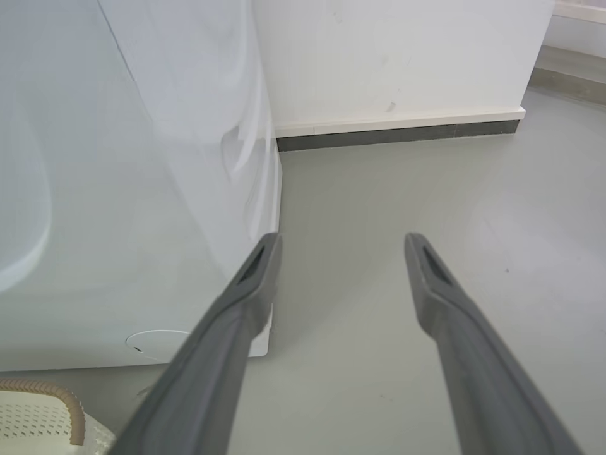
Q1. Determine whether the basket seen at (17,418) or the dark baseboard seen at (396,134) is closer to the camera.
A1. The basket.

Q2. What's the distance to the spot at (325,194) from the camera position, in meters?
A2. 0.761 meters.

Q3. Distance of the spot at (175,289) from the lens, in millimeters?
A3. 336 millimeters.

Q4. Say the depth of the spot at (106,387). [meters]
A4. 0.491 meters.

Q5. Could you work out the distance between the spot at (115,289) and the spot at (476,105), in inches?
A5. 35.2 inches.

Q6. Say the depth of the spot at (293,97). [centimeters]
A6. 80.4 centimeters.

